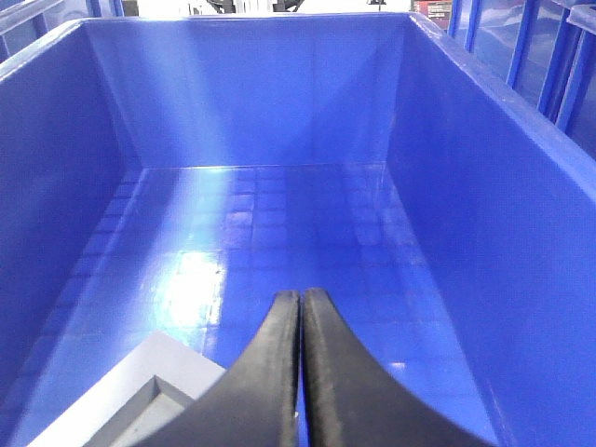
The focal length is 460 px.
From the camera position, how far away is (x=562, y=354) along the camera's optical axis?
8.55 inches

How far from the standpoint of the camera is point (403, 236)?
444 millimetres

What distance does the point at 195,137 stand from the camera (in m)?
0.53

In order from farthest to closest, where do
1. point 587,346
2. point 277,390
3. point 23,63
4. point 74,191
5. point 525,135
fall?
1. point 74,191
2. point 23,63
3. point 525,135
4. point 587,346
5. point 277,390

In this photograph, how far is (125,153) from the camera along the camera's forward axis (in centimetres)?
53.7

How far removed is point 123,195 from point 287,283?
0.23 meters

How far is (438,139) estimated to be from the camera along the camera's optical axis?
377 millimetres

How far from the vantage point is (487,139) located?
29.1cm

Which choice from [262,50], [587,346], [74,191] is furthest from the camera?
[262,50]

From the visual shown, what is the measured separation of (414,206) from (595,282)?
0.25 meters

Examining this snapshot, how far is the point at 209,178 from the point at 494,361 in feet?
1.18

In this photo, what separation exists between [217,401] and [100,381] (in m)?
0.19

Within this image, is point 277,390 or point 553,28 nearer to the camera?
point 277,390

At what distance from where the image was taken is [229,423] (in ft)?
0.21

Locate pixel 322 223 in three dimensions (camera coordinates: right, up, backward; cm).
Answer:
(2.5, -1.5, -46.3)

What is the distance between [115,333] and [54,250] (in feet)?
0.30

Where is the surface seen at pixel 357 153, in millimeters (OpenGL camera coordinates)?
(71, 65, -549)

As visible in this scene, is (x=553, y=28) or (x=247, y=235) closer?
(x=247, y=235)

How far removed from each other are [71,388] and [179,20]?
1.123 ft

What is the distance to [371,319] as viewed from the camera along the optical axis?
0.36 m

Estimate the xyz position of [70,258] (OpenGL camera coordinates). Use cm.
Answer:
(-19.8, -4.5, -40.7)

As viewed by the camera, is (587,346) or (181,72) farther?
(181,72)

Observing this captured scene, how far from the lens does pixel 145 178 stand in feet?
1.77
